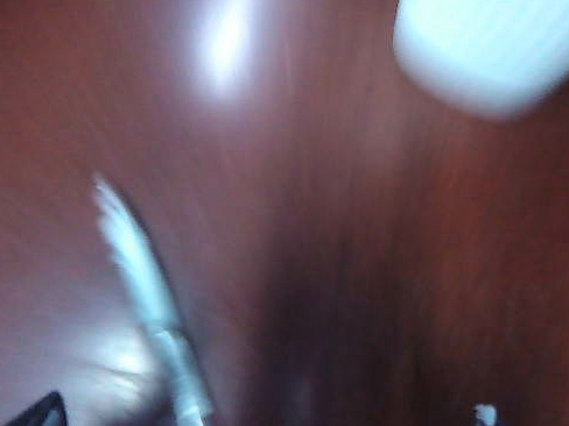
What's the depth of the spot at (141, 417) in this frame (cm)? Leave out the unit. 18.2
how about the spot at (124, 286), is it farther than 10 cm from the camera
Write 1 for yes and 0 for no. 1
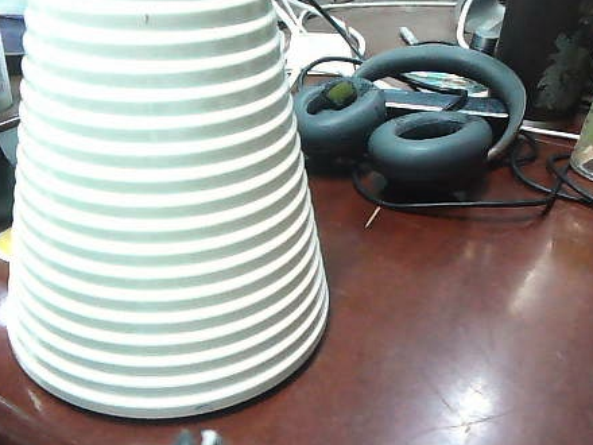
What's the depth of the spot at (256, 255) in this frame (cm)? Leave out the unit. 25.9
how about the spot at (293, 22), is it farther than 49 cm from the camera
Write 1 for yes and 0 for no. 1
